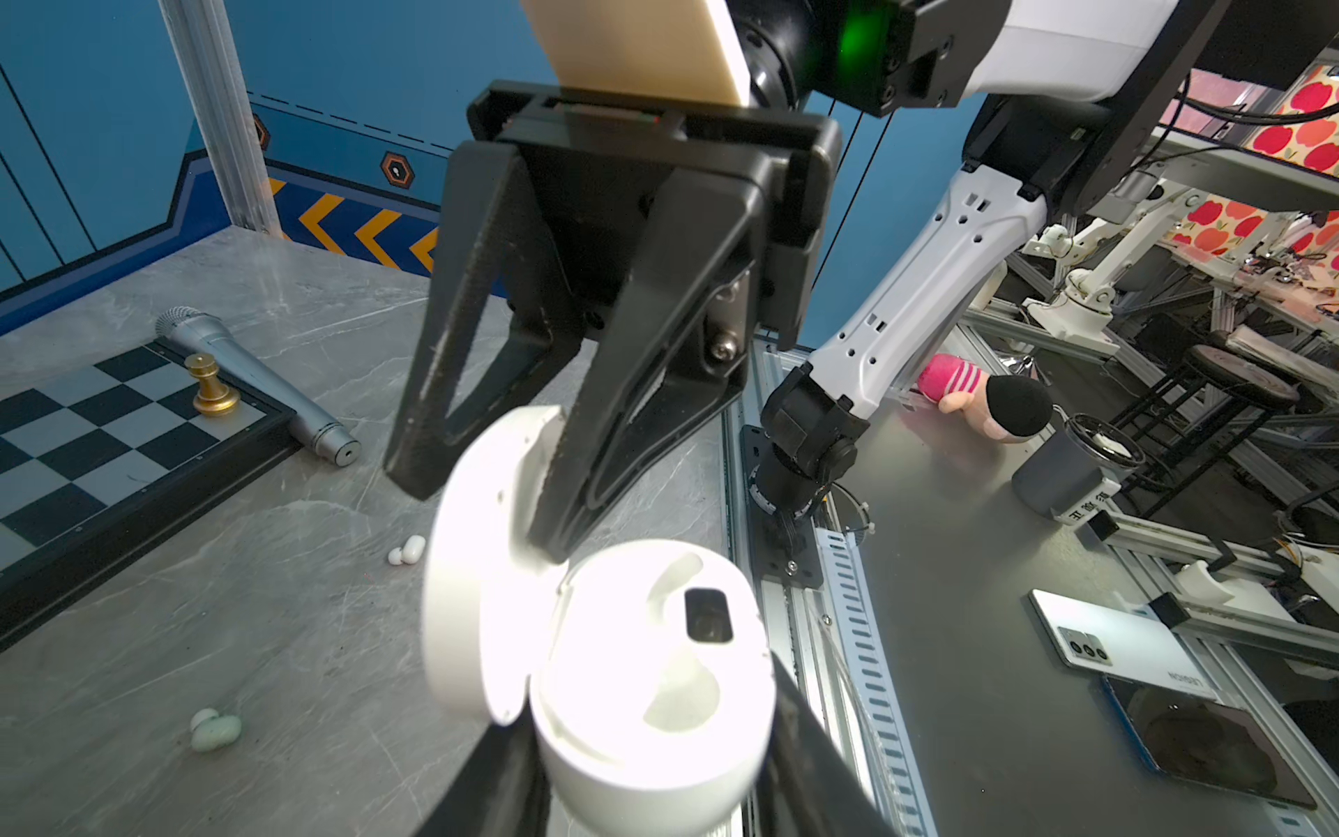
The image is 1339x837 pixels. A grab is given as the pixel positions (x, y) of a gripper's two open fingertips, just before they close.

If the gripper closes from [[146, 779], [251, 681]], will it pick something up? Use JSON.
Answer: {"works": true}

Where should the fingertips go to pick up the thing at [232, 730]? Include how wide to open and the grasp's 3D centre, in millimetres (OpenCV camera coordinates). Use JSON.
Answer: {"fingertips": [[181, 776], [245, 696]], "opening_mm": 40, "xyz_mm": [-256, 178, 275]}

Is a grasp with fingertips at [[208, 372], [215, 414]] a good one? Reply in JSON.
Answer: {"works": true}

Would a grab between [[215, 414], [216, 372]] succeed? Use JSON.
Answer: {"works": true}

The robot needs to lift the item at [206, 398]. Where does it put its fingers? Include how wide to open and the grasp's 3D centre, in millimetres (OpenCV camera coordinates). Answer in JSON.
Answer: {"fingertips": [[178, 394], [245, 392]], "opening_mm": 42, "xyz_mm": [-359, -12, 383]}

